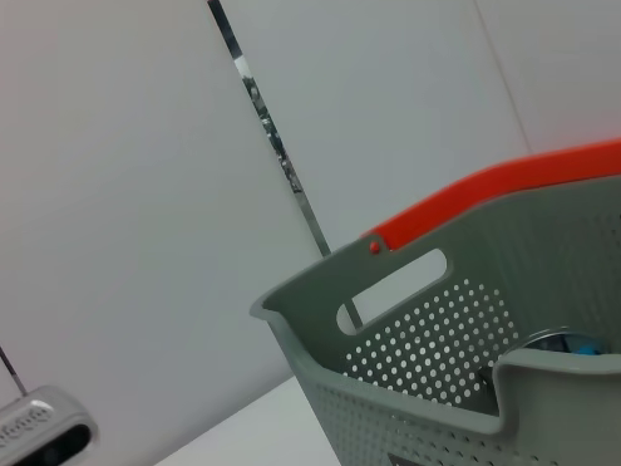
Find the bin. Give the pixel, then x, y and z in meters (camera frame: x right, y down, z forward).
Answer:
[525, 452], at (0.089, 0.091, 0.314)

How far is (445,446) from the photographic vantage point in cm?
36.3

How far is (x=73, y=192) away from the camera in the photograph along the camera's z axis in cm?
87.8

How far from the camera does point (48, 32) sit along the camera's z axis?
2.835ft

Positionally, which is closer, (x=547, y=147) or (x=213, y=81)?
(x=547, y=147)

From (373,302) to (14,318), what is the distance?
43.1 cm

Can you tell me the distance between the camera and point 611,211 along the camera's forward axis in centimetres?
55.1

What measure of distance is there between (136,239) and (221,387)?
8.41 inches

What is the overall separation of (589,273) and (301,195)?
1.516ft

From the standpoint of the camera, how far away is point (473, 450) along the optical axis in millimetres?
345

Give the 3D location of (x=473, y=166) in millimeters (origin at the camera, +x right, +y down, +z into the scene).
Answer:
(148, -60, 693)

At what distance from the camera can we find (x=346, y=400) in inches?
17.60

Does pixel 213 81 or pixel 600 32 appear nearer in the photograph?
pixel 600 32

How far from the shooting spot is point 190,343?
3.057 ft

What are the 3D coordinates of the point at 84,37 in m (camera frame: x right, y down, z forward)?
(-0.258, -0.223, 0.878)

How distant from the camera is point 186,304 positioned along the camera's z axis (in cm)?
92.9

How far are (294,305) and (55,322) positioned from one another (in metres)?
0.42

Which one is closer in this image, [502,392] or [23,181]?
[502,392]
